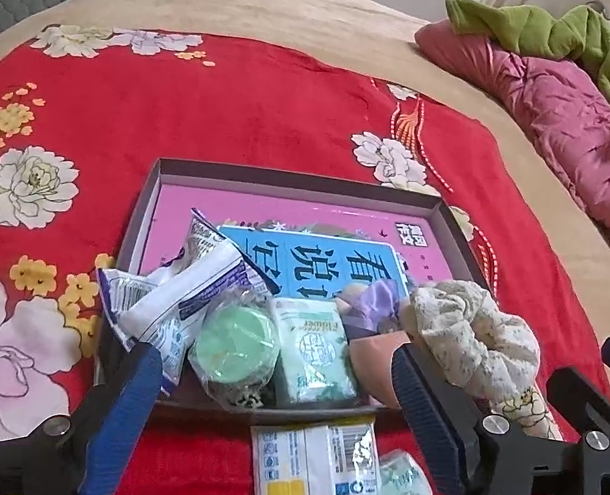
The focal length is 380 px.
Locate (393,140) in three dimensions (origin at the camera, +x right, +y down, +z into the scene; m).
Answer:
(0.126, -0.151, 0.513)

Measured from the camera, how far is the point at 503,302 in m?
0.365

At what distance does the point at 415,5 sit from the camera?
94.24 inches

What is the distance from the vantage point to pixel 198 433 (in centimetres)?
20.2

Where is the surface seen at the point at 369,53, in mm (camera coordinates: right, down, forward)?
(157, -457, 806)

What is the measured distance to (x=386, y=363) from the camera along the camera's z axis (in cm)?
21.1

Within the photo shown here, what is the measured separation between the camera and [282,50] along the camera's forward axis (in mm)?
571

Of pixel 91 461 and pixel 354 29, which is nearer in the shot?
pixel 91 461

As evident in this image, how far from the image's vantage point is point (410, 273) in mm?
347

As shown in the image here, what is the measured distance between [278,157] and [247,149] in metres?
0.036

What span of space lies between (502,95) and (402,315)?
35.43 inches

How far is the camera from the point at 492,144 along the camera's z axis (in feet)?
1.991

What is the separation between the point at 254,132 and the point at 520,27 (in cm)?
90.3

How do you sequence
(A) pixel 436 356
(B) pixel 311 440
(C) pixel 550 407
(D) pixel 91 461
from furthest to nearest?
(C) pixel 550 407
(A) pixel 436 356
(B) pixel 311 440
(D) pixel 91 461

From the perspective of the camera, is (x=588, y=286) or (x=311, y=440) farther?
(x=588, y=286)

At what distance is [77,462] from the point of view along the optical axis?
5.9 cm

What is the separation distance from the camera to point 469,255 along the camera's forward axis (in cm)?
34.9

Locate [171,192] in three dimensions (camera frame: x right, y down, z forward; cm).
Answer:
(-12.3, -5.2, 33.4)

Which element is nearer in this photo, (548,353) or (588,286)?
(548,353)

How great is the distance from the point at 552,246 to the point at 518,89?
1.873 feet

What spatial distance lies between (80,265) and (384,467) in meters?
0.255

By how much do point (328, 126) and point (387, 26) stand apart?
0.913m

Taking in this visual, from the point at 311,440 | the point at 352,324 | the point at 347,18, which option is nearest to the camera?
the point at 311,440
